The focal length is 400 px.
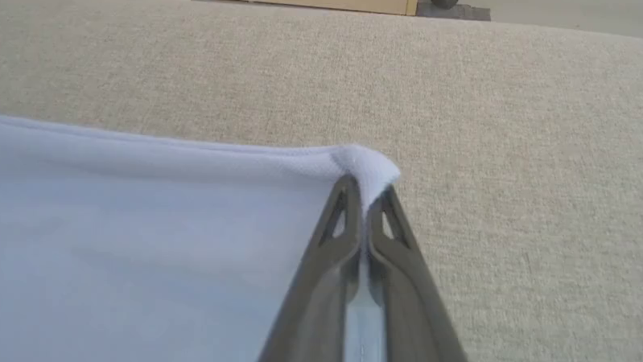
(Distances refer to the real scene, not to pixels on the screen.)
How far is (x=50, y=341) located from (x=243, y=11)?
214mm

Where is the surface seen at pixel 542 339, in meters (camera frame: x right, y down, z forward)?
(0.086, 0.061, 0.152)

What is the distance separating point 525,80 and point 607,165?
67 millimetres

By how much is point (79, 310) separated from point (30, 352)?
2.1 cm

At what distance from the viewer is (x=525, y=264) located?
167mm

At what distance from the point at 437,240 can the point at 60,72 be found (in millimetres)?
231

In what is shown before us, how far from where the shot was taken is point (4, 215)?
0.183m

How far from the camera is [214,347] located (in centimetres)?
15.3

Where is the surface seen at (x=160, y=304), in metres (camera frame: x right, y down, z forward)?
(-0.062, 0.048, 0.163)

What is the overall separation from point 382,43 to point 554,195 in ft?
0.442

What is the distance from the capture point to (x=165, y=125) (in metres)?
0.211

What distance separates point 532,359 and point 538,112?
5.07 inches

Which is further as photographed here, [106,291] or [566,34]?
[566,34]

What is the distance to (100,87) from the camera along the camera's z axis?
228 millimetres

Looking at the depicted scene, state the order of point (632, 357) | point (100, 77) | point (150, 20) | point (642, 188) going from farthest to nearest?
point (150, 20) > point (100, 77) > point (642, 188) > point (632, 357)

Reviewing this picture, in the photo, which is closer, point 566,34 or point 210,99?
point 210,99

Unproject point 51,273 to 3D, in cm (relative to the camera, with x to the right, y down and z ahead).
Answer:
(-11.0, 3.8, 17.1)

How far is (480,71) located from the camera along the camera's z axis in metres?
0.230

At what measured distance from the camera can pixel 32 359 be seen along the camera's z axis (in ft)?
0.513

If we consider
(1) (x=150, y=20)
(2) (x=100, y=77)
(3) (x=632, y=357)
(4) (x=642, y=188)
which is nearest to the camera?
(3) (x=632, y=357)

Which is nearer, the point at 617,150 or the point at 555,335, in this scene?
the point at 555,335

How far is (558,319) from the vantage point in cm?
15.5

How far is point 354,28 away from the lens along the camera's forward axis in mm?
257
